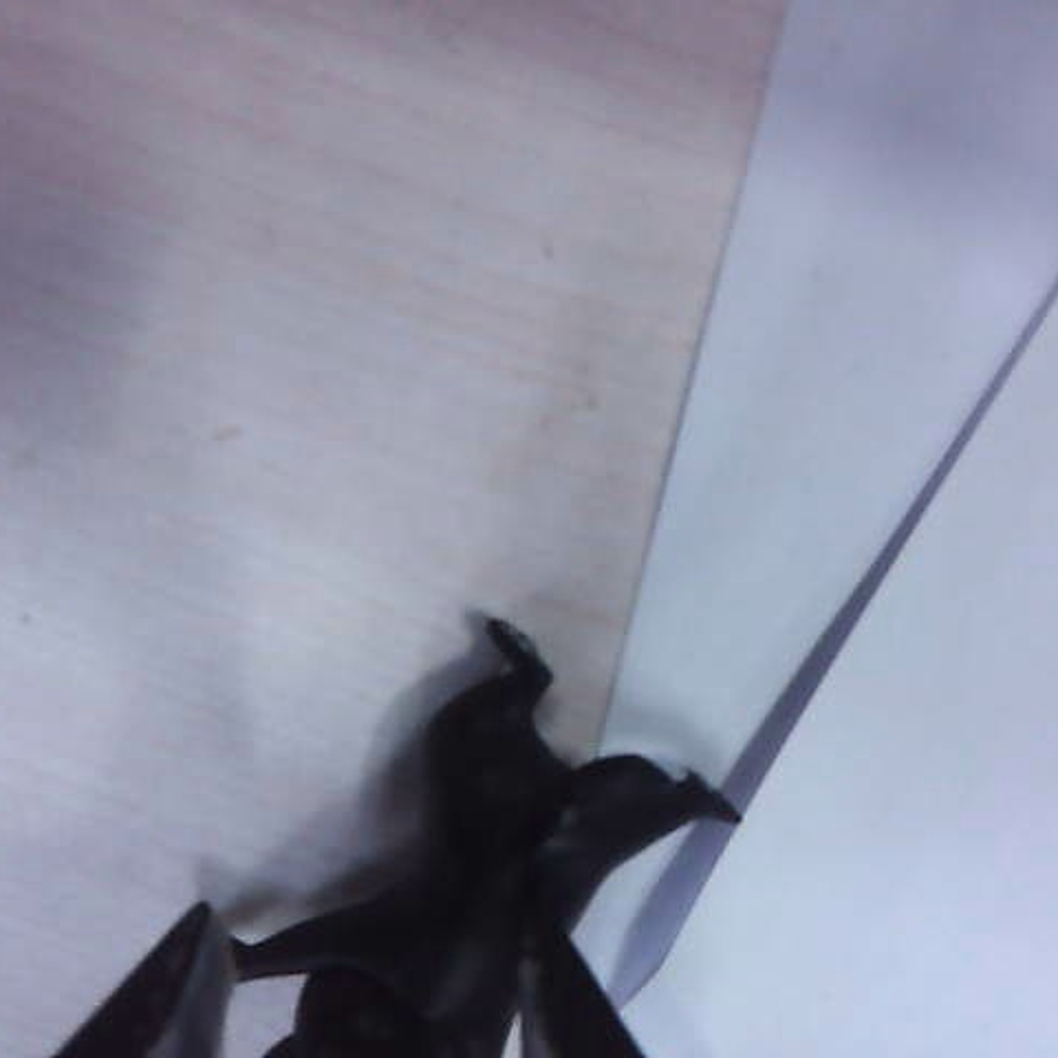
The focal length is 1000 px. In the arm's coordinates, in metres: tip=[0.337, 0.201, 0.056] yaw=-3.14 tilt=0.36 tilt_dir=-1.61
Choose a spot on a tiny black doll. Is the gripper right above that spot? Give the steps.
Tiny black doll: at (488, 838)
Where the gripper would land: (403, 800)
Offset right in the picture ≈ 0.010 m
Offset up in the picture ≈ 0.001 m
Picture right, in the arm's axes = (cos(yaw), sin(yaw)) = (cos(-3.14), sin(-3.14)) = (-1.000, -0.002)
Picture up, in the arm's axes = (-sin(yaw), cos(yaw)) = (0.002, -1.000)
Move = offset right × picture right + offset up × picture up = 0.010 × (-1.000, -0.002) + 0.001 × (0.002, -1.000) = (-0.010, -0.001) m
Goal = tip + move = (0.337, 0.201) + (-0.010, -0.001) = (0.327, 0.200) m
Distance to move = √((-0.010)² + (-0.001)²) = 0.010 m
Lined up (within 0.02 m)? 0.010 < 0.02, so yes
